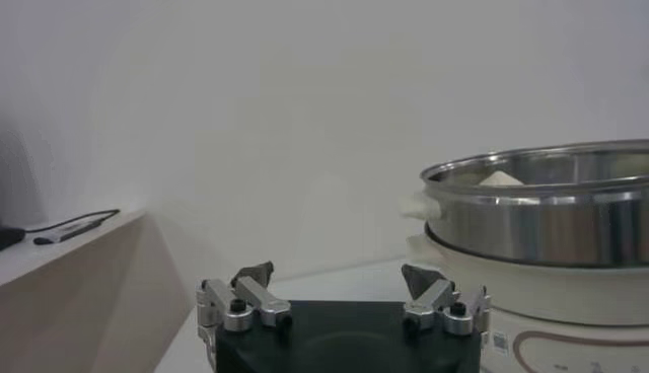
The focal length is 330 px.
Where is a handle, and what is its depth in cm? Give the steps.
Pixel: (420, 208)
Edges: (400, 206), (439, 206)
Span in pixels = 439 − 400 = 39 px
Actual span ≈ 4.7 cm
Depth = focal length × actual span ÷ span in pixels = 330 × 4.7 ÷ 39 = 39.8 cm
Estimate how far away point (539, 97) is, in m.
0.67
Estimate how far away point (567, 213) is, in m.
0.28
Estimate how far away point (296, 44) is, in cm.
63.8
